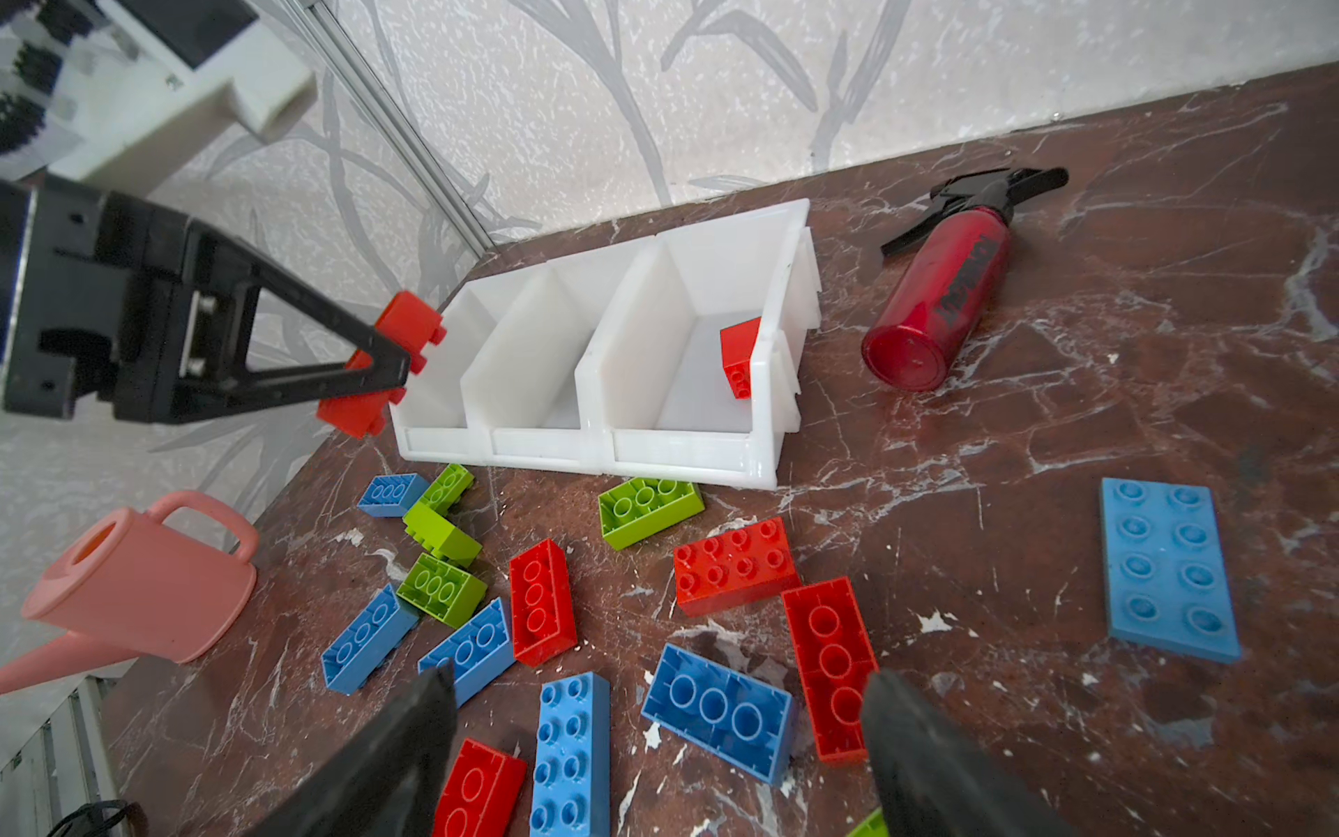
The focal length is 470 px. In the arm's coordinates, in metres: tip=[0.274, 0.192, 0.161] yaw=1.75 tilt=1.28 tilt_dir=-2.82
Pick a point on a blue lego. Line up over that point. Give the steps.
Blue lego: pixel (1169, 600)
Where the gripper would land: (808, 808)
Offset right in the picture: about 0.148 m
Offset up in the picture: about 0.047 m
Picture right, in the arm's axes = (cos(yaw), sin(yaw)) = (cos(1.75), sin(1.75)) = (-0.178, 0.984)
Picture up, in the arm's axes = (-sin(yaw), cos(yaw)) = (-0.984, -0.178)
Move = offset right * picture right + offset up * picture up = 0.148 * (-0.178, 0.984) + 0.047 * (-0.984, -0.178) = (-0.073, 0.137) m
Target = tip + move = (0.274, 0.192) + (-0.073, 0.137) = (0.201, 0.329) m
Distance to move = sqrt((-0.073)^2 + 0.137^2) = 0.155 m
Lined up to begin with (within 0.02 m)? 0.155 >= 0.02, so no
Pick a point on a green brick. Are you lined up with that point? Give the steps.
Green brick: pixel (439, 588)
Where the gripper would land: (808, 808)
Offset right in the picture: about -0.224 m
Offset up in the picture: about 0.128 m
Picture right, in the arm's axes = (cos(yaw), sin(yaw)) = (cos(1.75), sin(1.75)) = (-0.178, 0.984)
Picture up, in the arm's axes = (-sin(yaw), cos(yaw)) = (-0.984, -0.178)
Move = offset right * picture right + offset up * picture up = -0.224 * (-0.178, 0.984) + 0.128 * (-0.984, -0.178) = (-0.086, -0.243) m
Target = tip + move = (0.274, 0.192) + (-0.086, -0.243) = (0.188, -0.051) m
Distance to move = sqrt((-0.086)^2 + (-0.243)^2) = 0.258 m
Lined up (within 0.02 m)? 0.258 >= 0.02, so no
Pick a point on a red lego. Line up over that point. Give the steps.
Red lego: pixel (736, 568)
Where the gripper would land: (808, 808)
Offset right in the picture: about -0.010 m
Offset up in the picture: about 0.091 m
Picture right, in the arm's axes = (cos(yaw), sin(yaw)) = (cos(1.75), sin(1.75)) = (-0.178, 0.984)
Picture up, in the arm's axes = (-sin(yaw), cos(yaw)) = (-0.984, -0.178)
Move = offset right * picture right + offset up * picture up = -0.010 * (-0.178, 0.984) + 0.091 * (-0.984, -0.178) = (-0.088, -0.026) m
Target = tip + move = (0.274, 0.192) + (-0.088, -0.026) = (0.186, 0.166) m
Distance to move = sqrt((-0.088)^2 + (-0.026)^2) = 0.092 m
Lined up to begin with (within 0.02 m)? 0.092 >= 0.02, so no
